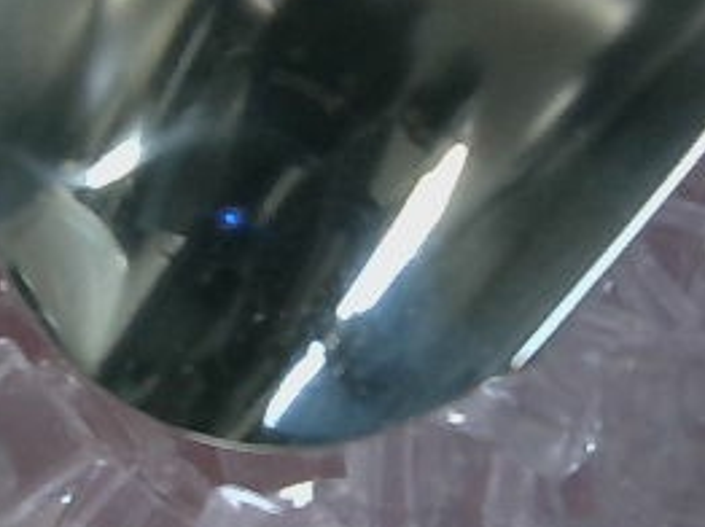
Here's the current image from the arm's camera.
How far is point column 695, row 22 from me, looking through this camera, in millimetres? 161 millimetres.
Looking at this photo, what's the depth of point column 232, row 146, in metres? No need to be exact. 0.17 metres.
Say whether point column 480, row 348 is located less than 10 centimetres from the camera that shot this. No.
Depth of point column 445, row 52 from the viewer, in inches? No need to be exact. 7 inches.
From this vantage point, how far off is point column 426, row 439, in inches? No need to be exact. 7 inches.
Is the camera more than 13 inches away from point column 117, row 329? No.
